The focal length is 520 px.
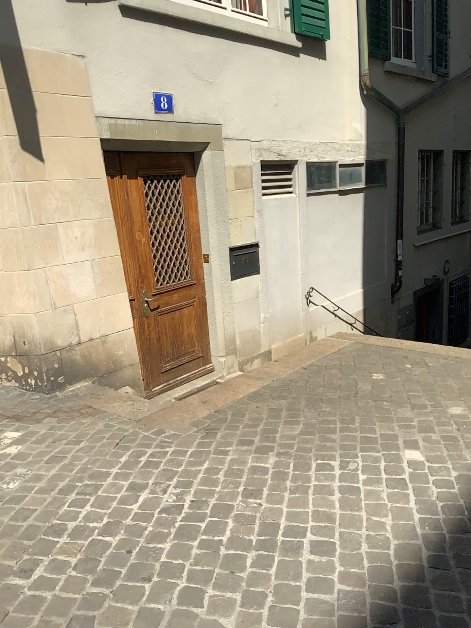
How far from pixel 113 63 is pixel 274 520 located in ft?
11.9

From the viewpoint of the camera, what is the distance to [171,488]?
2439 millimetres

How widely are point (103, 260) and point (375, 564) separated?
119 inches

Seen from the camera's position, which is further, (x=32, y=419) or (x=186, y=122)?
(x=186, y=122)

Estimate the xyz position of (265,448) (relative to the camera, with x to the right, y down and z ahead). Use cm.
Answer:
(15, 72, 277)

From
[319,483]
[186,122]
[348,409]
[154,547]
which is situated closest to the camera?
[154,547]

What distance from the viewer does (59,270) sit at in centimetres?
385

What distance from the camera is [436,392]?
347cm

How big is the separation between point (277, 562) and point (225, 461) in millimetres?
766

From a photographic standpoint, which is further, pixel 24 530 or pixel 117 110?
pixel 117 110

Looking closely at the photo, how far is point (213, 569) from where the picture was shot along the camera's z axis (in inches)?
75.5

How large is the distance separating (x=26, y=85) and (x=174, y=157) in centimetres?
166

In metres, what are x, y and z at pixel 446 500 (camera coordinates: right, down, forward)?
(0.90, 0.81, 2.25)

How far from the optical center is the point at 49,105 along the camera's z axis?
3.76 meters

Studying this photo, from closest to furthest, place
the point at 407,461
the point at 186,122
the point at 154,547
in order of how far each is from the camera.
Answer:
the point at 154,547 < the point at 407,461 < the point at 186,122

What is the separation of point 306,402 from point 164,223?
93.6 inches

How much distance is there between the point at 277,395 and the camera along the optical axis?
3.59 m

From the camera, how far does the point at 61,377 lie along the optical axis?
389cm

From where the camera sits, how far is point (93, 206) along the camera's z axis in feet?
13.3

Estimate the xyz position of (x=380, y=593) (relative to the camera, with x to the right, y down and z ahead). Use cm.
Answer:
(49, 96, 178)

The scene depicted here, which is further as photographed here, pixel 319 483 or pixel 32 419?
pixel 32 419

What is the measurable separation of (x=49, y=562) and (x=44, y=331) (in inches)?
82.8

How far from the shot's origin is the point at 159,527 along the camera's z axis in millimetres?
2164
